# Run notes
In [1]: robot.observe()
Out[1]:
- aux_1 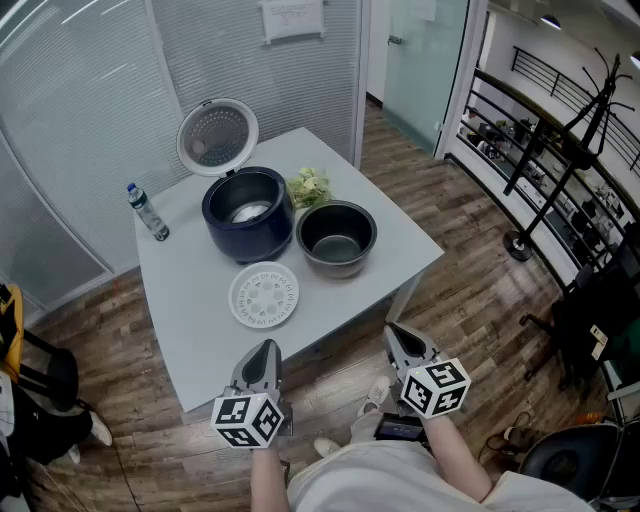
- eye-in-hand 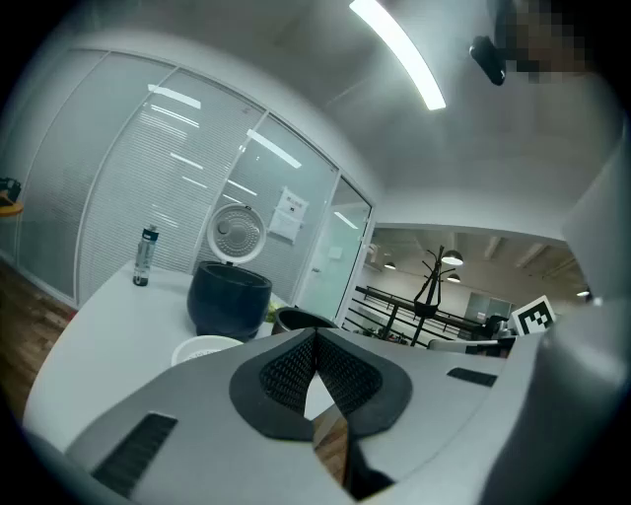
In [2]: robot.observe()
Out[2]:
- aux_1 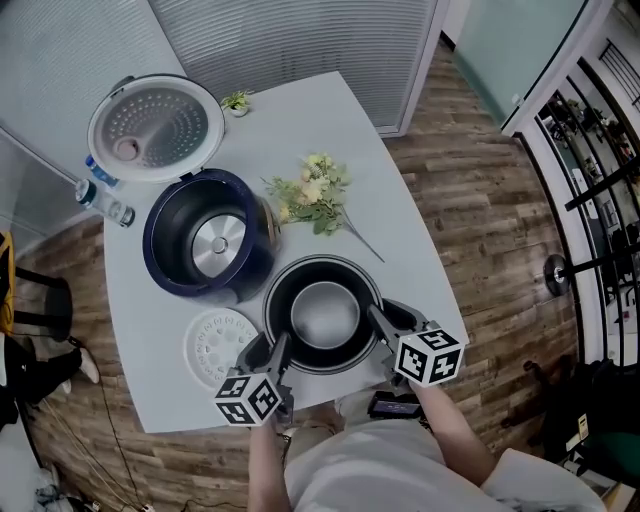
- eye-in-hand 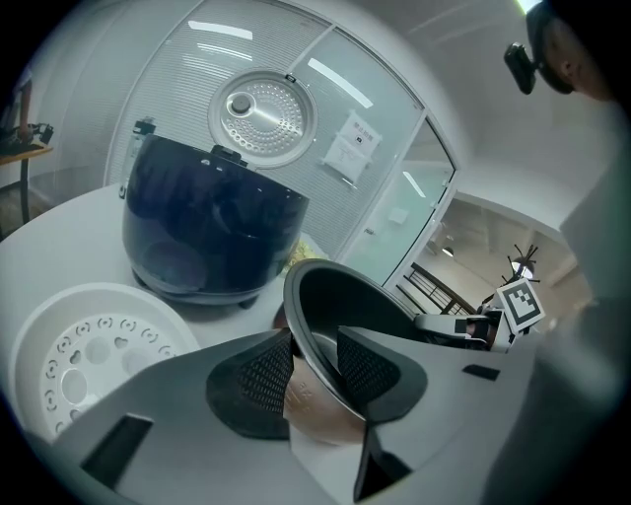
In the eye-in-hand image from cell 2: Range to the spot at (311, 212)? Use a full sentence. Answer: The camera is separated from the spot at (311, 212) by 1.160 m.
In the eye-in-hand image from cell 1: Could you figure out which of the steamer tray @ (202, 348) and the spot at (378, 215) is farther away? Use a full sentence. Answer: Between the steamer tray @ (202, 348) and the spot at (378, 215), the object deeper in the scene is the spot at (378, 215).
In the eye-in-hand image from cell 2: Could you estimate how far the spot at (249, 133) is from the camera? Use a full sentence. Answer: The range from the camera to the spot at (249, 133) is 0.286 m.
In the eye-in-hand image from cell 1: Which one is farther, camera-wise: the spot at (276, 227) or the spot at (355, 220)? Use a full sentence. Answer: Checking the spot at (276, 227) against the spot at (355, 220), the farther from the camera turns out to be the spot at (355, 220).
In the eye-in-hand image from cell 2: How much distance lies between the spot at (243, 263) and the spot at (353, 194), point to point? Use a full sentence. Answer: The 3D distance between the spot at (243, 263) and the spot at (353, 194) comes to 1.210 m.
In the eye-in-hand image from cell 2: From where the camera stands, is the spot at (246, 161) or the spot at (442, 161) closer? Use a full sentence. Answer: From the camera's viewpoint, the closer of the spot at (246, 161) and the spot at (442, 161) is the spot at (246, 161).
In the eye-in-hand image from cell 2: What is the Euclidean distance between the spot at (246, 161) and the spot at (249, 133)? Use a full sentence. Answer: The actual distance between the spot at (246, 161) and the spot at (249, 133) is close to 0.073 m.
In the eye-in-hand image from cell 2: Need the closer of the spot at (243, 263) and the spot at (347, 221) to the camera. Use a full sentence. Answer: For the spot at (243, 263) versus the spot at (347, 221), closer to the camera is the spot at (243, 263).
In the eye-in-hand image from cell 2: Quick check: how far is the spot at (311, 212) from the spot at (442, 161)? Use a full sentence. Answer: distance from the spot at (311, 212) to the spot at (442, 161) is roughly 1.852 m
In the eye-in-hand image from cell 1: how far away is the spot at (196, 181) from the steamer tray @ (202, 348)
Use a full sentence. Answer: Measured in 3D, the distance from the steamer tray @ (202, 348) to the spot at (196, 181) is 1.234 m.
